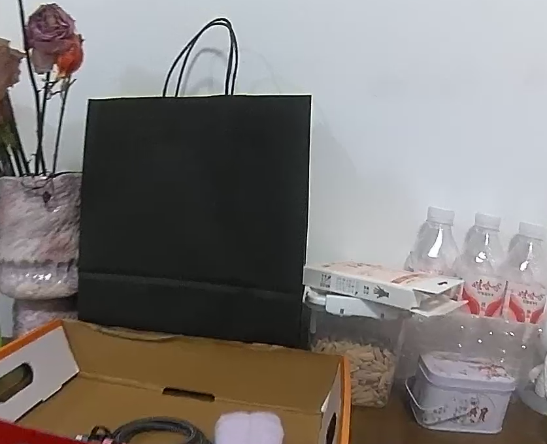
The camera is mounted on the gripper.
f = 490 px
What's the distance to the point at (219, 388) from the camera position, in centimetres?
49.5 centimetres
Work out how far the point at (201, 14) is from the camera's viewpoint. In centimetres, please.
59.2 centimetres
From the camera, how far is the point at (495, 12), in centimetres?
55.2 centimetres
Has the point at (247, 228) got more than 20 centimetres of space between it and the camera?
yes
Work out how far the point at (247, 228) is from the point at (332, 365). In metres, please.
0.163 metres
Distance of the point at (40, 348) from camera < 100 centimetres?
yes
